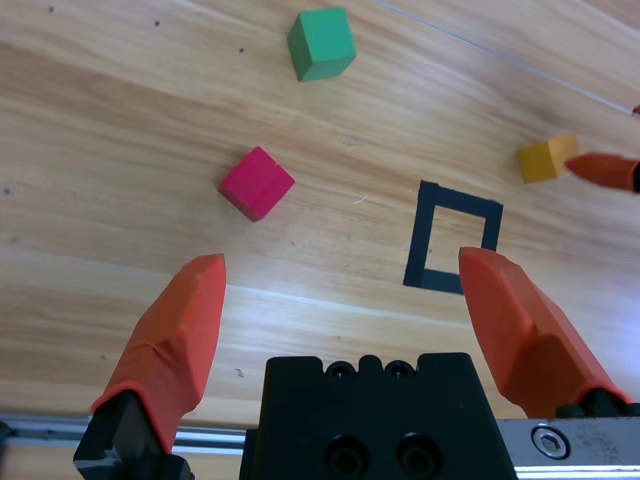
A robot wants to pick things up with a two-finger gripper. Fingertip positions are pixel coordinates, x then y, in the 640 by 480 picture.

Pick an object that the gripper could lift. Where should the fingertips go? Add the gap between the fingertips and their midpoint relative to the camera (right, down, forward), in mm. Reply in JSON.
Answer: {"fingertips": [[224, 160], [281, 214]], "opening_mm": 62, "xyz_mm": [-53, -45, 319]}

